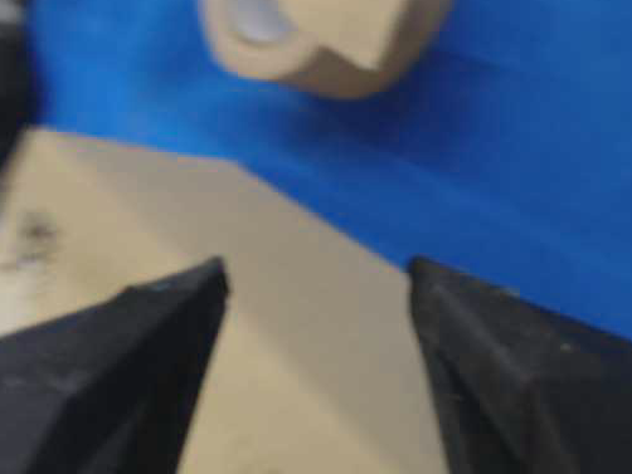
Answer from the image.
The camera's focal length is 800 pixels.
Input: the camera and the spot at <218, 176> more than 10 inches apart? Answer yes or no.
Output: yes
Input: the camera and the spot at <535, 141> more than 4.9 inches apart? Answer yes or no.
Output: yes
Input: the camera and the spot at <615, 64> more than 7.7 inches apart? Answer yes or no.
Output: yes
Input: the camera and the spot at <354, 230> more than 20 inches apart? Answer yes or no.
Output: no
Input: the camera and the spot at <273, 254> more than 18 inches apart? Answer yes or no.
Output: no
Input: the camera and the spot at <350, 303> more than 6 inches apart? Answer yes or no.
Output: yes
